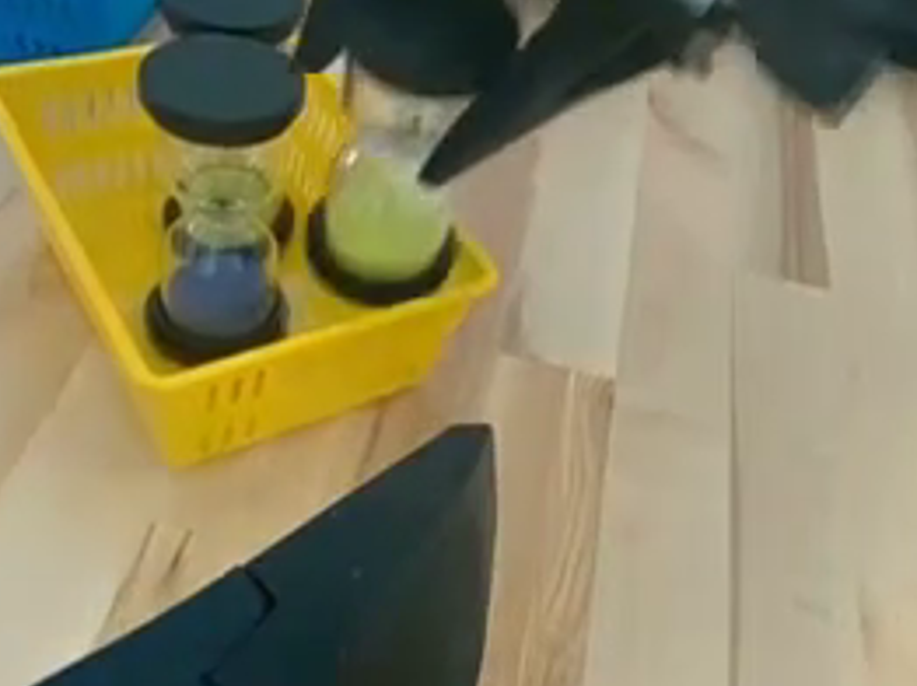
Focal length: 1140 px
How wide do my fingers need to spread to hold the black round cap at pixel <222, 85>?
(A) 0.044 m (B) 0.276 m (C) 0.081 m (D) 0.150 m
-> A
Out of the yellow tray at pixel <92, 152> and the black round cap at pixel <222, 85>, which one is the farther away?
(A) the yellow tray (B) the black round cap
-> A
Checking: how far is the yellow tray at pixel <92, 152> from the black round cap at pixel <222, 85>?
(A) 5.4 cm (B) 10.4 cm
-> B
